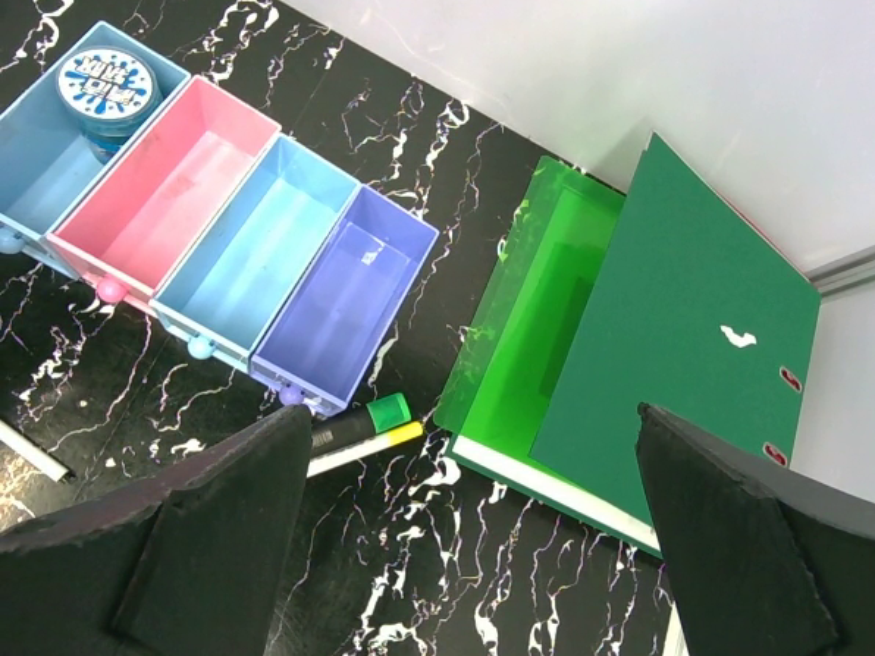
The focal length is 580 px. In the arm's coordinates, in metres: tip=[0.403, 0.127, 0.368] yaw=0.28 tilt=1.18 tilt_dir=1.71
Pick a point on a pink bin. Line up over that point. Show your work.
Pink bin: at (135, 226)
Spot straight below the gripper: (330, 482)
Gap right in the image ≈ -0.169 m
Gap up in the image ≈ 0.197 m
Image right, in the arm's axes = (cos(yaw), sin(yaw)) = (cos(0.28), sin(0.28)) = (0.961, 0.276)
Image up, in the arm's axes = (-sin(yaw), cos(yaw)) = (-0.276, 0.961)
Move = gap right × image right + gap up × image up = -0.169 × (0.961, 0.276) + 0.197 × (-0.276, 0.961) = (-0.217, 0.143) m
Goal = tip + move = (0.403, 0.127) + (-0.217, 0.143) = (0.186, 0.270) m
Length of the move = √((-0.217)² + 0.143²) = 0.260 m
Lined up already (within 0.02 m)? 0.260 ≥ 0.02, so no
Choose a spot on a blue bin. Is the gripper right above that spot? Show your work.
Blue bin: at (226, 291)
Spot straight below the gripper: (330, 482)
Gap right in the image ≈ -0.095 m
Gap up in the image ≈ 0.152 m
Image right, in the arm's axes = (cos(yaw), sin(yaw)) = (cos(0.28), sin(0.28)) = (0.961, 0.276)
Image up, in the arm's axes = (-sin(yaw), cos(yaw)) = (-0.276, 0.961)
Move = gap right × image right + gap up × image up = -0.095 × (0.961, 0.276) + 0.152 × (-0.276, 0.961) = (-0.133, 0.120) m
Goal = tip + move = (0.403, 0.127) + (-0.133, 0.120) = (0.270, 0.247) m
Length of the move = √((-0.133)² + 0.120²) = 0.179 m
Lined up (within 0.02 m)? 0.179 ≥ 0.02, so no
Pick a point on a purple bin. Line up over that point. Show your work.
Purple bin: at (314, 354)
Spot straight below the gripper: (330, 482)
Gap right in the image ≈ -0.020 m
Gap up in the image ≈ 0.105 m
Image right, in the arm's axes = (cos(yaw), sin(yaw)) = (cos(0.28), sin(0.28)) = (0.961, 0.276)
Image up, in the arm's axes = (-sin(yaw), cos(yaw)) = (-0.276, 0.961)
Move = gap right × image right + gap up × image up = -0.020 × (0.961, 0.276) + 0.105 × (-0.276, 0.961) = (-0.048, 0.095) m
Goal = tip + move = (0.403, 0.127) + (-0.048, 0.095) = (0.355, 0.222) m
Length of the move = √((-0.048)² + 0.095²) = 0.106 m
Lined up already (within 0.02 m)? 0.106 ≥ 0.02, so no
